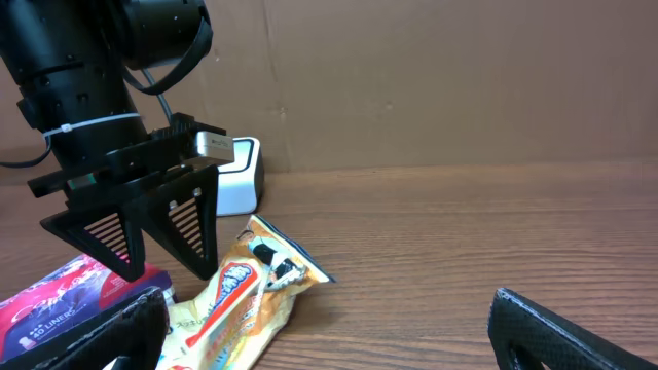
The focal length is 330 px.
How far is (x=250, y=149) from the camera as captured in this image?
55.4 centimetres

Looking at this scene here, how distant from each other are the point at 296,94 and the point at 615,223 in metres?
0.497

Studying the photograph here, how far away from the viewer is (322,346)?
296 mm

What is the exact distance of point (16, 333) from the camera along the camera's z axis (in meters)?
0.272

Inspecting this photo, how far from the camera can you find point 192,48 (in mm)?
242

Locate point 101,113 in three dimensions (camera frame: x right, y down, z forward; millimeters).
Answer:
(-140, -44, 206)

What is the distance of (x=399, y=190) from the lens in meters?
0.546

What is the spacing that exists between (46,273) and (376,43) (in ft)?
1.903

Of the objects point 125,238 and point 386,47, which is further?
point 386,47

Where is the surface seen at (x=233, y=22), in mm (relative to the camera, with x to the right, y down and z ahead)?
(-154, -271, 556)

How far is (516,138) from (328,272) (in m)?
0.420

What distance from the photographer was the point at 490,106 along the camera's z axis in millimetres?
558

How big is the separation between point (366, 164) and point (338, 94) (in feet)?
0.467

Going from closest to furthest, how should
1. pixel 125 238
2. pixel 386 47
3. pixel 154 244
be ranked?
pixel 125 238 → pixel 154 244 → pixel 386 47

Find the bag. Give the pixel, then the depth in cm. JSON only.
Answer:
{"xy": [239, 298], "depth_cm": 28.9}

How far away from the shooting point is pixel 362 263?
393mm

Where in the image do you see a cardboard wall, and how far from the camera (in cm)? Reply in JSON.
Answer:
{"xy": [432, 71], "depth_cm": 54.7}

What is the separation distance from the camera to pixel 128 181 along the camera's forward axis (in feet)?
0.650
